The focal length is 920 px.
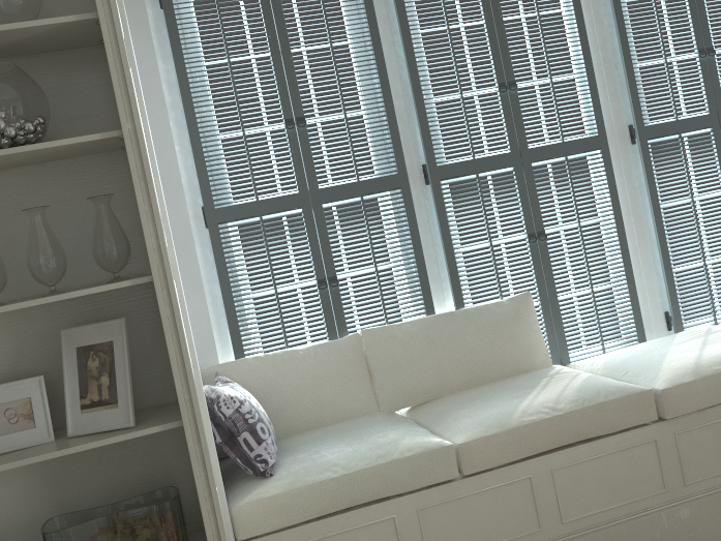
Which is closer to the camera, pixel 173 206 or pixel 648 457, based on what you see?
pixel 648 457

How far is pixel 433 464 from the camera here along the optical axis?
3.13 metres

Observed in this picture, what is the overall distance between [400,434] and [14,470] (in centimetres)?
126

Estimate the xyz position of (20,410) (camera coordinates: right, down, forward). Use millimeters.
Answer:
(-965, 395, 2650)

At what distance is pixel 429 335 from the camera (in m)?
3.79

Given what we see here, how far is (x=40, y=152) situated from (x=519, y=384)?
2.05 m

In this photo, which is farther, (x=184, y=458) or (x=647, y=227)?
(x=647, y=227)

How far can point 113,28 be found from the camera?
2.46m

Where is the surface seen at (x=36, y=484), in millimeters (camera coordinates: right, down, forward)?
(-966, 638, 2799)

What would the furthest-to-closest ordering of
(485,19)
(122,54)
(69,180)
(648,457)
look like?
(485,19) → (648,457) → (69,180) → (122,54)

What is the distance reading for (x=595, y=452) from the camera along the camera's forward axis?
328 cm

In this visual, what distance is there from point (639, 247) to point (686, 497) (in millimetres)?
1257

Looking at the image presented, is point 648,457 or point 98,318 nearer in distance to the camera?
point 98,318

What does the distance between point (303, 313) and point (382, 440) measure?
2.73ft

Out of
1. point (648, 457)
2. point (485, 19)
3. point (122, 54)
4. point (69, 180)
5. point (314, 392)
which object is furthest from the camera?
point (485, 19)

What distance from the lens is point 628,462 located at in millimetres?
3312

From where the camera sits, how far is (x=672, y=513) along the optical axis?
335 centimetres

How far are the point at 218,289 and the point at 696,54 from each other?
8.03 feet

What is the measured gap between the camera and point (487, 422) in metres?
3.26

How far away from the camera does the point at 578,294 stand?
13.4 ft

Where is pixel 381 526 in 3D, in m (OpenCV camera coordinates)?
(0.07, 0.85, 3.10)

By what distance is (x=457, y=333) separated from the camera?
3.81m

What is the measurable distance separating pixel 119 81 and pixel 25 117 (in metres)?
0.28
